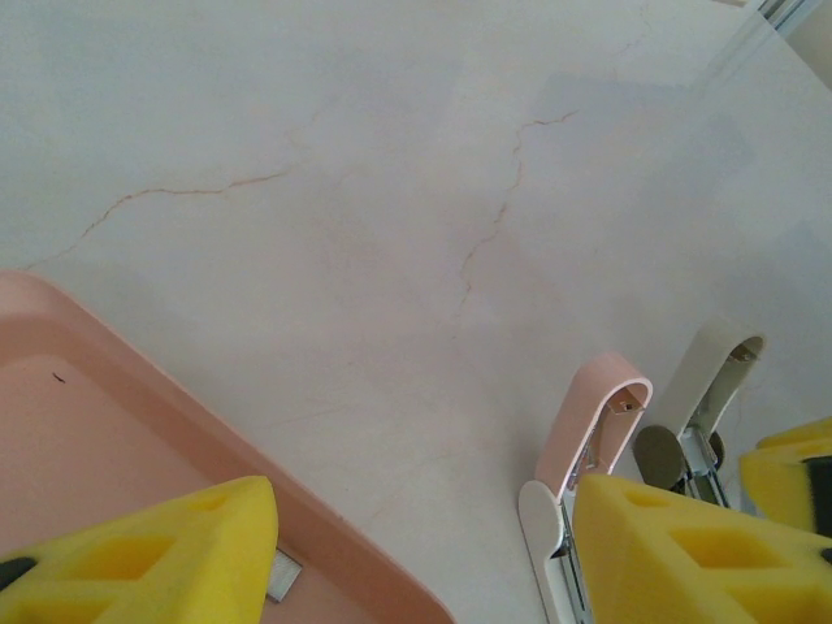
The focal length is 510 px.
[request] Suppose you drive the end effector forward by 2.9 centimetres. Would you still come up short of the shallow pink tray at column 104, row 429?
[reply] yes
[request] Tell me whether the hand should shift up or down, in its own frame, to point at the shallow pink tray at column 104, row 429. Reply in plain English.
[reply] For pointing at the shallow pink tray at column 104, row 429, the required vertical shift in the gripper's own frame is down.
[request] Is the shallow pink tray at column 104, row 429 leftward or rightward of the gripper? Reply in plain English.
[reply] The shallow pink tray at column 104, row 429 lies to the gripper's left.
